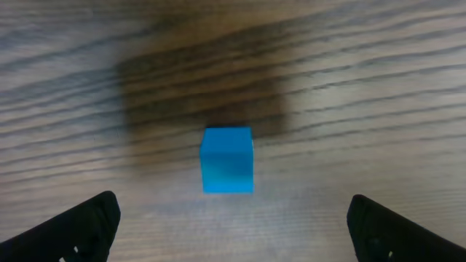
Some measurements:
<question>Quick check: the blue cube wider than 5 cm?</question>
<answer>No</answer>
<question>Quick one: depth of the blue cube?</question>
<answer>Depth: 11.5 cm.</answer>
